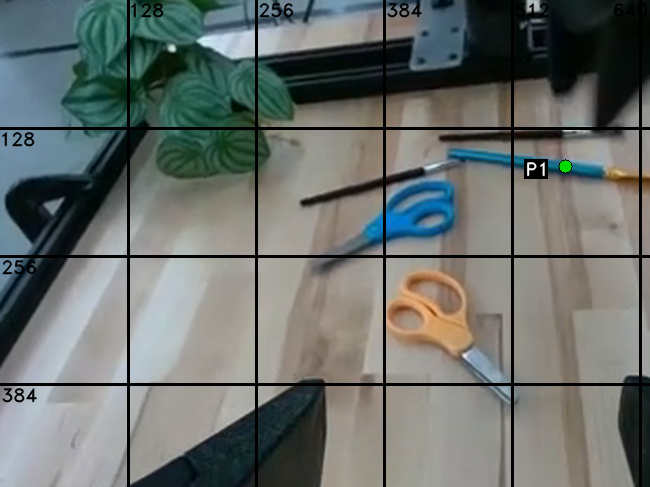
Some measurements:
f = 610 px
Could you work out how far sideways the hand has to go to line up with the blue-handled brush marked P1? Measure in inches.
From here, 4 inches right.

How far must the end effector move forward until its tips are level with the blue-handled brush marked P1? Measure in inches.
Roughly 15 inches ahead of the tips.

